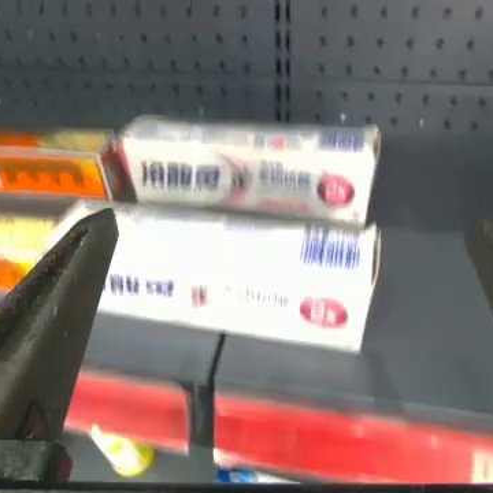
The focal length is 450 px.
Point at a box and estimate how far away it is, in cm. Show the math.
Location: (291, 170)
Endpoints: (123, 164), (373, 175)
Span in pixels = √((373 - 123)² + (175 - 164)²) = 250 px
Real span ≈ 19.8 cm
Distance = focal length × real span / span in pixels = 450 × 19.8 / 250 = 35.6 cm
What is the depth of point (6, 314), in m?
0.09
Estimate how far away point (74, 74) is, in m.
0.47
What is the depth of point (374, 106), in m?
0.43
